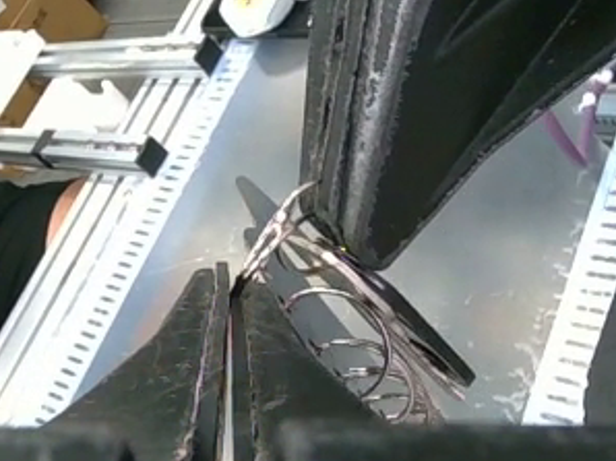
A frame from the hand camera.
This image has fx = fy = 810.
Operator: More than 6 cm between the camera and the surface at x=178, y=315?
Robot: Yes.
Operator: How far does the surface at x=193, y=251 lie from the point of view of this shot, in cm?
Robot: 64.4 cm.
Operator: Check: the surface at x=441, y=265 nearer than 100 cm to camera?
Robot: Yes.
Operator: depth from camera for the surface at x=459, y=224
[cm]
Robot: 53.9 cm.
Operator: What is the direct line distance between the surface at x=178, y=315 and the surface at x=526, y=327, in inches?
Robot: 15.5 in.
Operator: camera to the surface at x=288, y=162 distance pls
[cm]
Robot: 64.1 cm.
